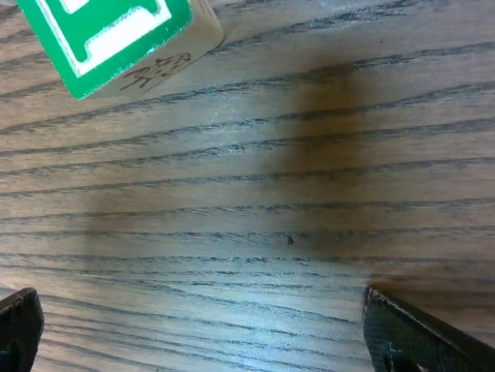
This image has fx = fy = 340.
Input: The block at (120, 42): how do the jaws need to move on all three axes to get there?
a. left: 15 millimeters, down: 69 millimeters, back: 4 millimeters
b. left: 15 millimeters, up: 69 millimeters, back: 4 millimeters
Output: b. left: 15 millimeters, up: 69 millimeters, back: 4 millimeters
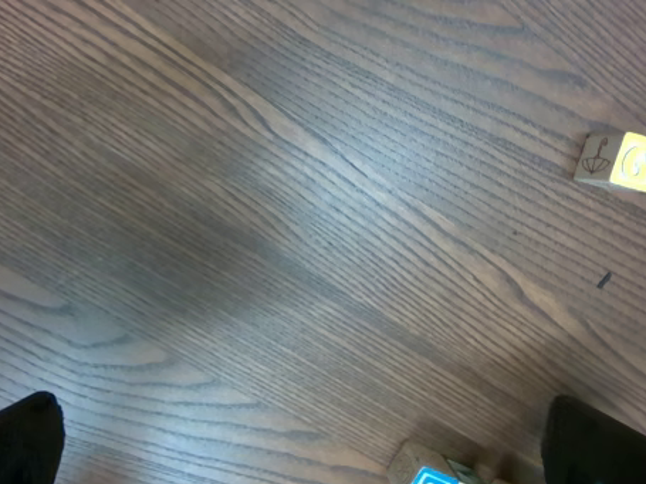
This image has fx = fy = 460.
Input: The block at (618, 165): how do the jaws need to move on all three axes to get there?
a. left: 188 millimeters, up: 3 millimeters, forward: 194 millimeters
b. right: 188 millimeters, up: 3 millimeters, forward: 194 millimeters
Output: b. right: 188 millimeters, up: 3 millimeters, forward: 194 millimeters
